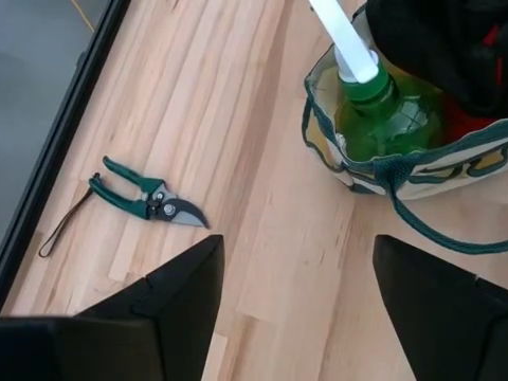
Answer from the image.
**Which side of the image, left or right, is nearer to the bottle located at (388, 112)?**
right

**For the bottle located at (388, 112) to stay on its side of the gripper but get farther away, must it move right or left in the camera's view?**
right

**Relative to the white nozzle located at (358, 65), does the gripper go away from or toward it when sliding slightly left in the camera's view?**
away from

